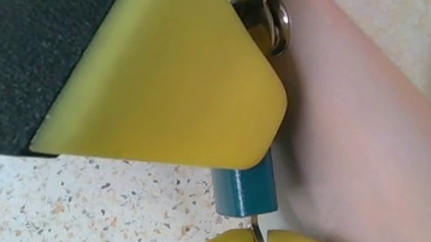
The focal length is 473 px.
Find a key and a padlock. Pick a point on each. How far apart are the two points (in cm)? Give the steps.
Key: pixel (258, 236), depth ≈ 8.7 cm
Padlock: pixel (245, 190), depth ≈ 9.6 cm
Gap in the image plane ≈ 0.7 cm
Depth gap = 9.6 - 8.7 = 0.9 cm
Straight-line distance = √(gap in the image plane² + depth gap²) = √(0.7² + 0.9²) = 1.1 cm
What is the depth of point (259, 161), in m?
0.096
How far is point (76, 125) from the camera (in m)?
0.061
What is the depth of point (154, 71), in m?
0.066
